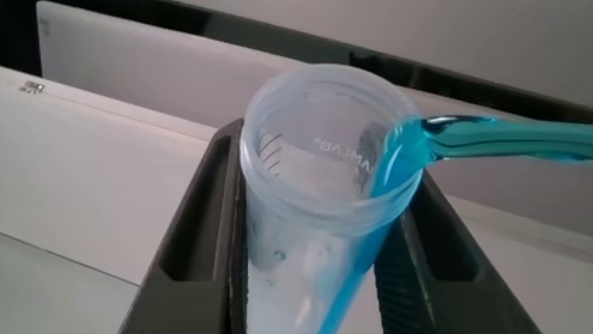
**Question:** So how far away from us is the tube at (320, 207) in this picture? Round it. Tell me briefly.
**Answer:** 9 cm from the camera.

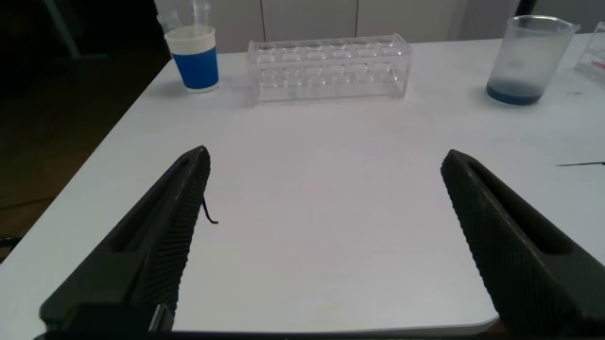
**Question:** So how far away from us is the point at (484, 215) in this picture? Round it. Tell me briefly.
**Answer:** 9 cm from the camera.

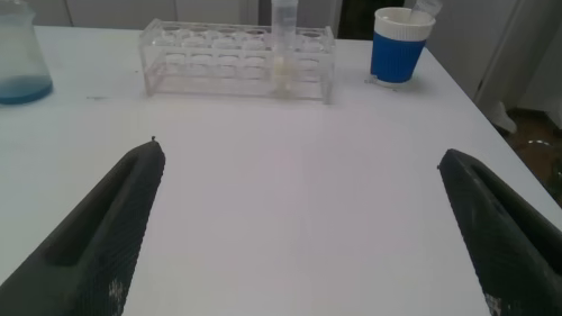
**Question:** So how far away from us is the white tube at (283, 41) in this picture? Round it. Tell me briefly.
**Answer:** 45 cm from the camera.

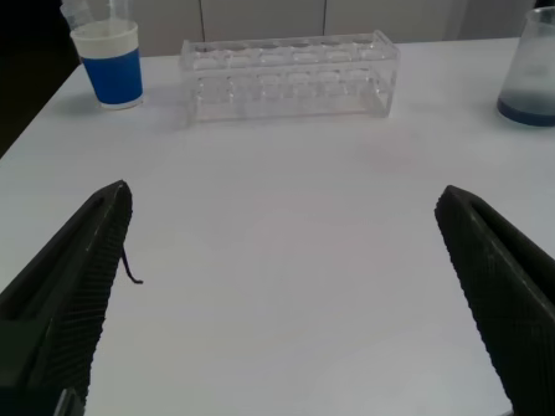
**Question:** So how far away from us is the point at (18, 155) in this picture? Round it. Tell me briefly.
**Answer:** 42 cm from the camera.

